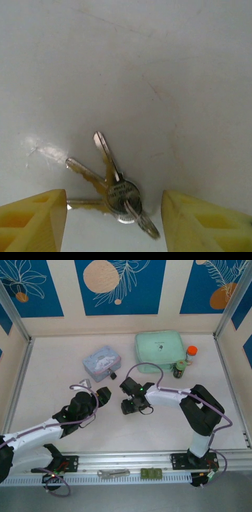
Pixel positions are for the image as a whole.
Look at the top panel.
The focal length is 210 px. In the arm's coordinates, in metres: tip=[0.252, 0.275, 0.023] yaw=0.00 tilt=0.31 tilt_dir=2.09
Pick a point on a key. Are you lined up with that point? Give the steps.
Key: pixel (112, 180)
Where the gripper would land: (114, 198)
Gap right in the image ≈ -0.002 m
Gap up in the image ≈ 0.007 m
Image right, in the arm's axes = (cos(yaw), sin(yaw)) = (cos(0.00), sin(0.00)) = (1.000, 0.000)
Image up, in the arm's axes = (-sin(yaw), cos(yaw)) = (0.000, 1.000)
Move = gap right * image right + gap up * image up = -0.002 * (1.000, 0.000) + 0.007 * (0.000, 1.000) = (-0.002, 0.007) m
Target = tip + move = (0.252, 0.275) + (-0.002, 0.007) = (0.250, 0.282) m
Length of the move = sqrt((-0.002)^2 + 0.007^2) = 0.007 m
Lined up (within 0.02 m)? 0.007 < 0.02, so yes
